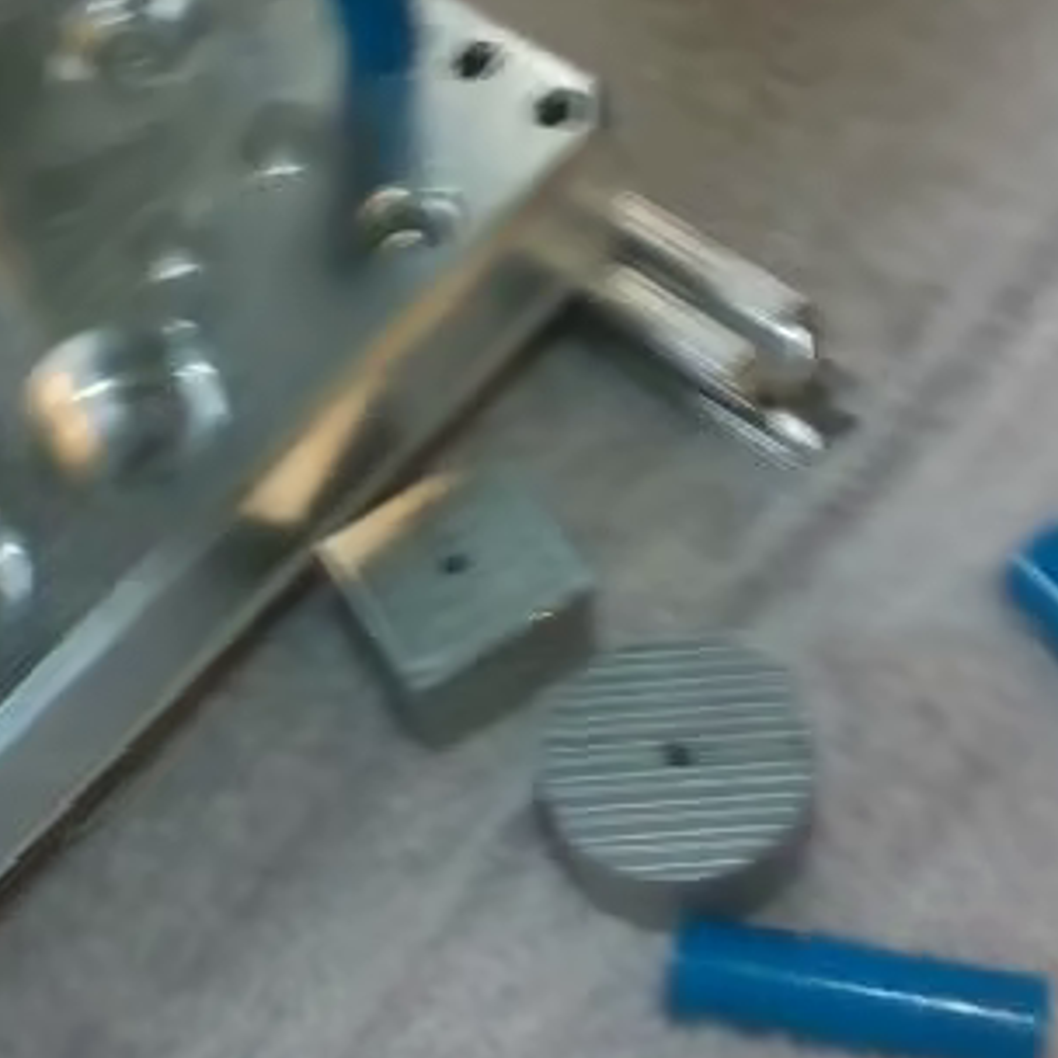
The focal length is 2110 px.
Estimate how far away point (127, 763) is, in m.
0.432
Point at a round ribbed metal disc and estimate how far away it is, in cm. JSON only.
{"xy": [680, 753], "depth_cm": 38.1}
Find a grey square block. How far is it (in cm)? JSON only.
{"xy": [471, 589], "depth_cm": 40.3}
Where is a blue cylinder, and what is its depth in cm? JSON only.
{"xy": [826, 990], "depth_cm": 36.8}
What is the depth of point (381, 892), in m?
0.409
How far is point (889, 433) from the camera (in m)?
0.434
